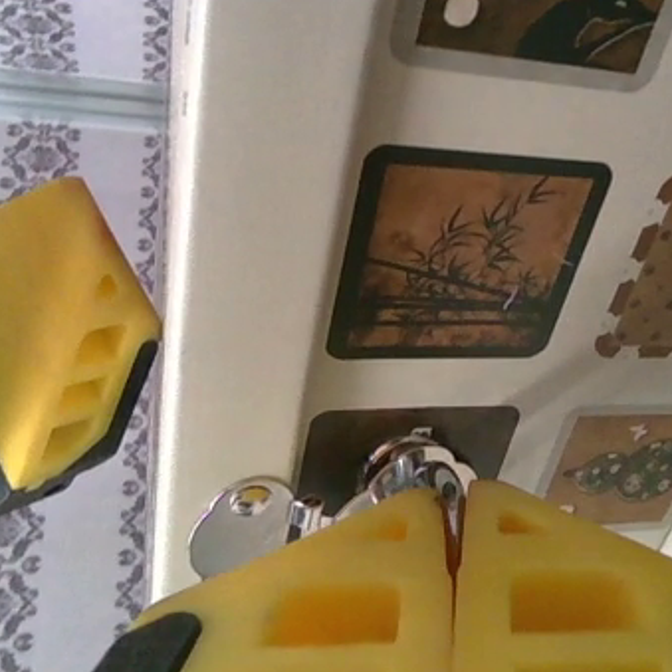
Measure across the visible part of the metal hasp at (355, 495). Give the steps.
Actual span ≈ 3.4 cm
Endpoints: (196, 524), (473, 475)
Span in pixels = √((473 - 196)² + (524 - 475)²) = 281 px
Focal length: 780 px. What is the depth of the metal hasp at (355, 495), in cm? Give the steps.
Depth = focal length · actual span / span in pixels = 780 · 3.4 / 281 = 9.4 cm
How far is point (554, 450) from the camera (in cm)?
11.0
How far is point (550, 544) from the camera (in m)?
0.07
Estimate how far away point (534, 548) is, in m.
0.07
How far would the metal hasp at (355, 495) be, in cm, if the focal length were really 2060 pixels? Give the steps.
Depth = focal length · actual span / span in pixels = 2060 · 3.4 / 281 = 24.9 cm
